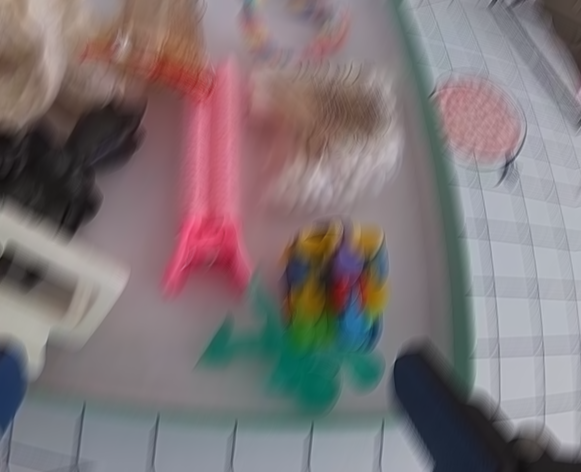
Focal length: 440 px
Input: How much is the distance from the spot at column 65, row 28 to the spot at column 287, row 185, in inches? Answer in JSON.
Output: {"estimate_in": 4.4}
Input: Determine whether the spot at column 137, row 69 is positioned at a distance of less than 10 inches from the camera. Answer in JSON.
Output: {"estimate": true}
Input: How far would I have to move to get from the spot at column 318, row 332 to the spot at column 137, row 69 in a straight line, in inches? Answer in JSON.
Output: {"estimate_in": 4.8}
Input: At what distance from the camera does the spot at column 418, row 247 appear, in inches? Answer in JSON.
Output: {"estimate_in": 7.6}
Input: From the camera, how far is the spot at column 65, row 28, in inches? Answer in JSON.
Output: {"estimate_in": 5.9}
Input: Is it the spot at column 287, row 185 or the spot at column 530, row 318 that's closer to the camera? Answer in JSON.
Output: {"estimate": "spot at column 287, row 185"}
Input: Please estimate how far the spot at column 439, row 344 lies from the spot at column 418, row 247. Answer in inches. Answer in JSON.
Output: {"estimate_in": 1.8}
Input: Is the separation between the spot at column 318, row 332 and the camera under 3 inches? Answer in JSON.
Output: {"estimate": false}
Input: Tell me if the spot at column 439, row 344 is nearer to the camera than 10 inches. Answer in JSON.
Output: {"estimate": true}
